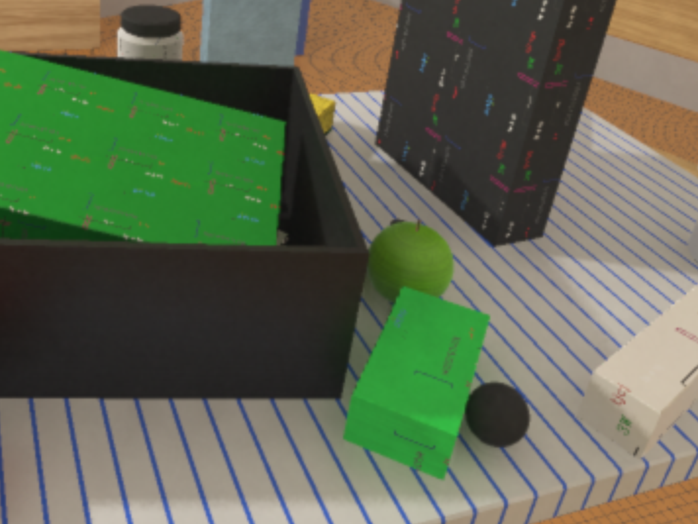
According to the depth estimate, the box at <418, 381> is 52.1 centimeters from the camera.
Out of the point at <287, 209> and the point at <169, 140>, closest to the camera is the point at <169, 140>.
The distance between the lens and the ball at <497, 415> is 52.0 centimeters.
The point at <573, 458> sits 54.9 centimeters from the camera.
